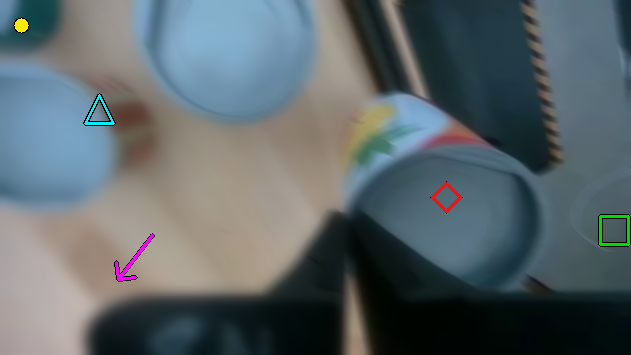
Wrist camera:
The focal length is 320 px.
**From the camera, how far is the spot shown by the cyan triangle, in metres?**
0.131

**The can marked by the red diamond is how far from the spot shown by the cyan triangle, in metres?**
0.140

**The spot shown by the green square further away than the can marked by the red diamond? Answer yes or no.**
Yes.

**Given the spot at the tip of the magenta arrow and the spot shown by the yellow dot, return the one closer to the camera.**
spot shown by the yellow dot

